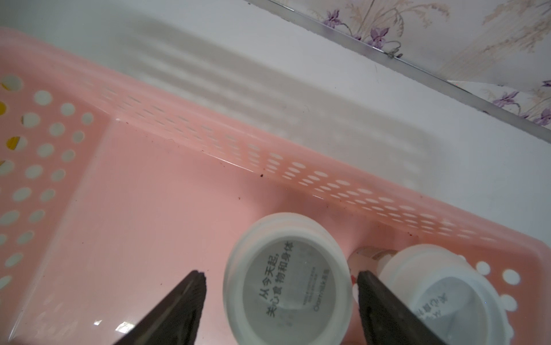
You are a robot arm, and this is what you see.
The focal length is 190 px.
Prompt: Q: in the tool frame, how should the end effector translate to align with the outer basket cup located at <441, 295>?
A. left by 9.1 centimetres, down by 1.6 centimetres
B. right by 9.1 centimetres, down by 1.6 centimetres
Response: B. right by 9.1 centimetres, down by 1.6 centimetres

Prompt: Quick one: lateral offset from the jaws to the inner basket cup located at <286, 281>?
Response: Right by 0.5 centimetres.

